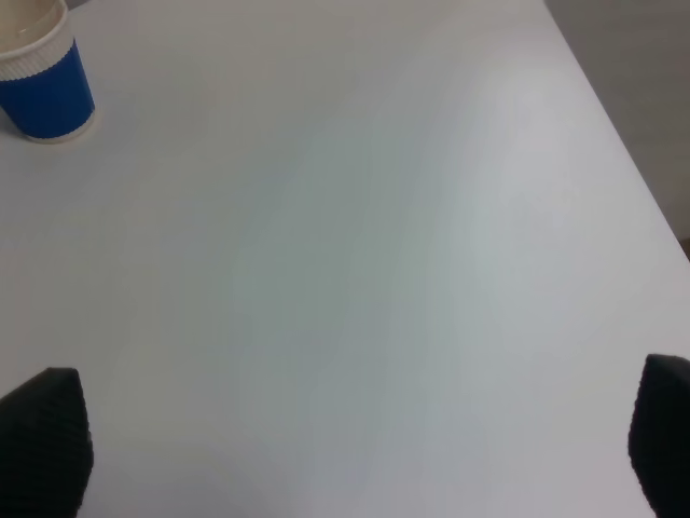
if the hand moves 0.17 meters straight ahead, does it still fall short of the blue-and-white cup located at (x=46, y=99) yes
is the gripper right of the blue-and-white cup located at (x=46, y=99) yes
